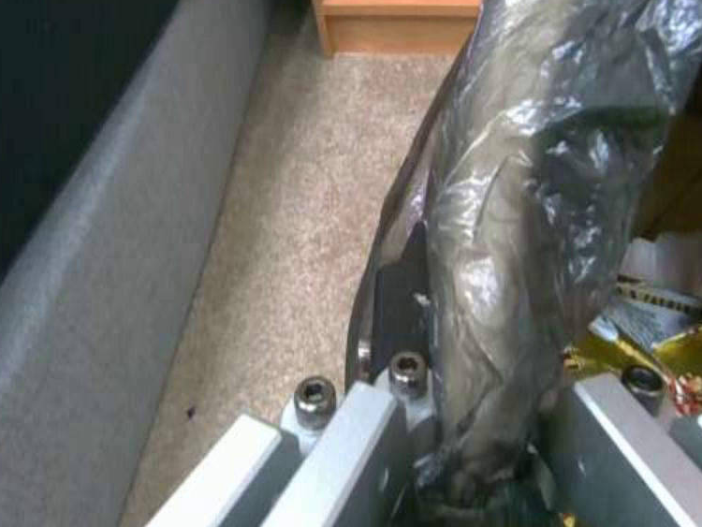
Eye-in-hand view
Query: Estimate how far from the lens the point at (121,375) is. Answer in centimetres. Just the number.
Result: 42.5
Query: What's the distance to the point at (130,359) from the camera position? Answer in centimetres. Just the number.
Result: 43.6
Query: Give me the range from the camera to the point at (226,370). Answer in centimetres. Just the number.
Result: 49.6
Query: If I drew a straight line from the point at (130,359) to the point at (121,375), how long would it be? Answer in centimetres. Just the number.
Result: 1.5
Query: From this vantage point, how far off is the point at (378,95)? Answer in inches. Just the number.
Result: 25.3
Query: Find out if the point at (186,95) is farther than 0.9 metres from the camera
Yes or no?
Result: no
